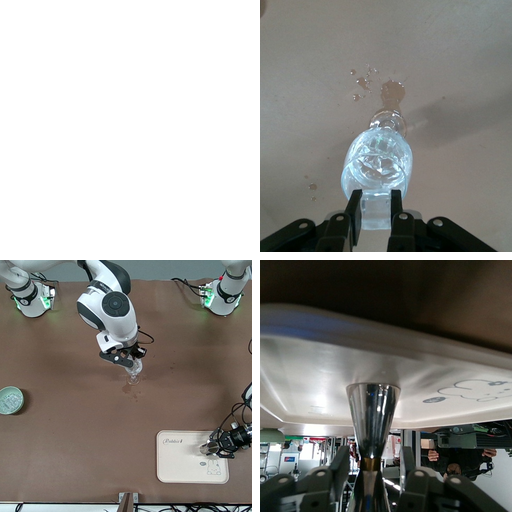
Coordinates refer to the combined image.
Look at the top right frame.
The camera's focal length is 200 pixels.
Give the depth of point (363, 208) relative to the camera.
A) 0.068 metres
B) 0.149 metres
B)
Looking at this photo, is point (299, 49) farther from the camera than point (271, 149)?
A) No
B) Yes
A)
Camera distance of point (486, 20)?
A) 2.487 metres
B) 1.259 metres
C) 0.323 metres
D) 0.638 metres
C)
